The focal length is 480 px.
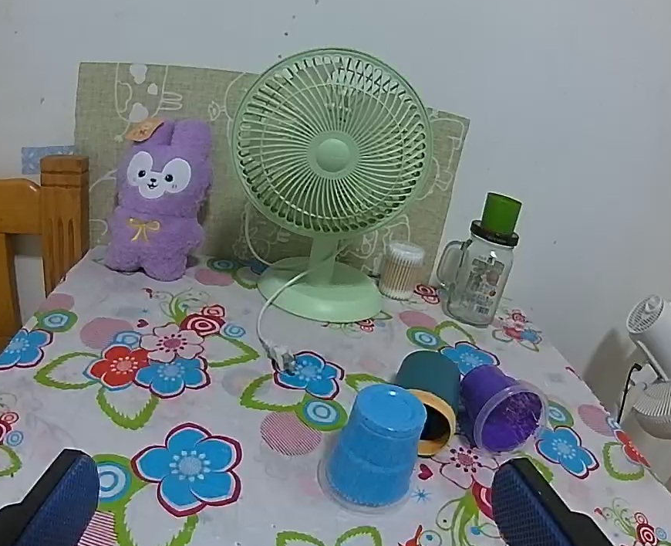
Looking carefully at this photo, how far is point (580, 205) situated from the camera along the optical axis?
0.789m

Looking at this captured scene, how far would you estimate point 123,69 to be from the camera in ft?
1.973

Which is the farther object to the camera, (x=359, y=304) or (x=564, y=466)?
(x=359, y=304)

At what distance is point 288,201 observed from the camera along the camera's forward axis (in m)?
0.514

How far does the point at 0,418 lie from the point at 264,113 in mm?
393

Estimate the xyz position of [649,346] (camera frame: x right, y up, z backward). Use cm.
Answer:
(59.4, -12.0, -74.0)

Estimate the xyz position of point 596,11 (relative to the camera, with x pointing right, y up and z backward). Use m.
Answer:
(0.469, 0.469, -0.652)

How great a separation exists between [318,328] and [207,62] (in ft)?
1.343

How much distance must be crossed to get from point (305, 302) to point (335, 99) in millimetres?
260

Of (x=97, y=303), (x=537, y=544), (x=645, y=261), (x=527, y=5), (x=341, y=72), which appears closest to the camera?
(x=537, y=544)

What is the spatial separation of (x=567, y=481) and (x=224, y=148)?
2.011ft

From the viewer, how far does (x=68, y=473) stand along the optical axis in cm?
8.6

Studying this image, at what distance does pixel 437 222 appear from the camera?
76.5 centimetres

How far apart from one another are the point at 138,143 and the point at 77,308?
25.1cm

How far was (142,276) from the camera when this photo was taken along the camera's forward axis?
0.618 m

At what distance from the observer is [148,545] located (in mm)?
253

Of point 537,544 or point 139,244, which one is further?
point 139,244

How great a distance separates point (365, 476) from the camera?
0.313 metres

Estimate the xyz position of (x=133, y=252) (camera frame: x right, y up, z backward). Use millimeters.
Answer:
(-270, 31, -599)

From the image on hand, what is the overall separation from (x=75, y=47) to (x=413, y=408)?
66.4cm

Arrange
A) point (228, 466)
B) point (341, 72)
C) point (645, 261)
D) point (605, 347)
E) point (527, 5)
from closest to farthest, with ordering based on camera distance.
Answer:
1. point (228, 466)
2. point (341, 72)
3. point (527, 5)
4. point (645, 261)
5. point (605, 347)

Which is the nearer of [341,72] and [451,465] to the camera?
[451,465]

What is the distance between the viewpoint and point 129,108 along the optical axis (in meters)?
0.625
